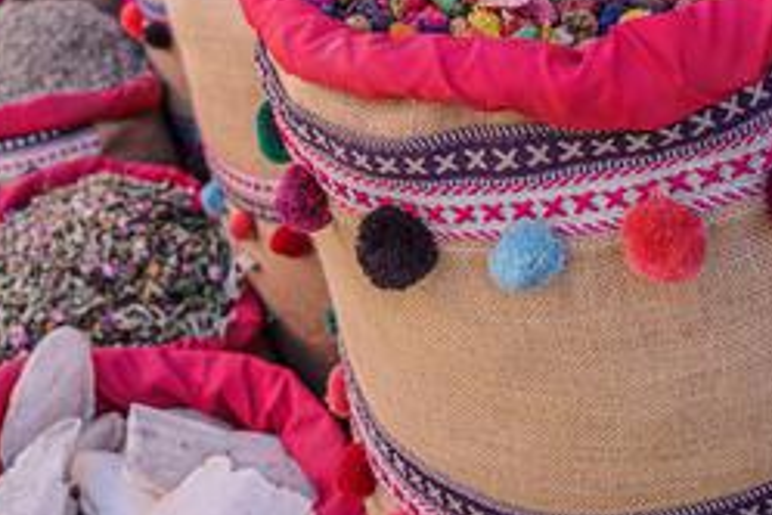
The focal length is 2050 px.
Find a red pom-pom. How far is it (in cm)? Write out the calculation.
Pixel: (665, 240)
Edges: (637, 206), (692, 277)
Size in the image = sqrt((692 - 637)^2 + (277 - 206)^2) = 90 px
Physical size ≈ 6.2 cm
Distance from the camera = focal length * physical size / size in the image = 2050 * 6.2 / 90 = 141.2 cm
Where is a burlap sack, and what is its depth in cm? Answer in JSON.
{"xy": [237, 122], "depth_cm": 198.1}
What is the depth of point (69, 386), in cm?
181.4
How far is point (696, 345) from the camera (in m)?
1.447
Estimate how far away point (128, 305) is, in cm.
196.6
